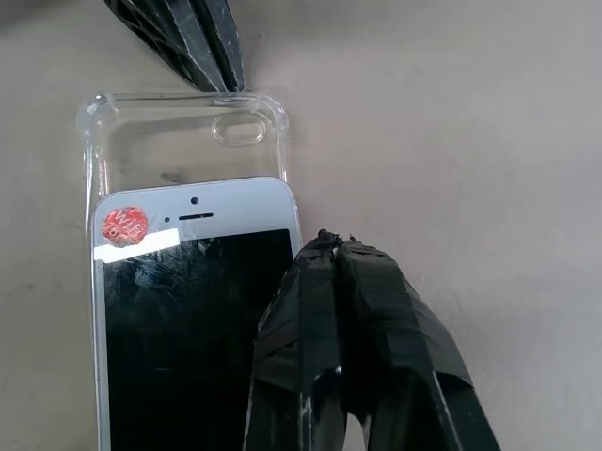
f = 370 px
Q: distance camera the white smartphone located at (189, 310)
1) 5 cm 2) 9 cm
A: 2
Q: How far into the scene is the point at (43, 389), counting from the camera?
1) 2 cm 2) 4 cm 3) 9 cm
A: 3
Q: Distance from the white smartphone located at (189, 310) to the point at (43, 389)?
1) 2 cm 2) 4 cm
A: 2
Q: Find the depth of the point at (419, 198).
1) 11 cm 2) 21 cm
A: 1
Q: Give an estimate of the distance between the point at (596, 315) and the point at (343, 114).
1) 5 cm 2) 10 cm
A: 2
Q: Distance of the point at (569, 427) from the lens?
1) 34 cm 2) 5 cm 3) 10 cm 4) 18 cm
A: 3
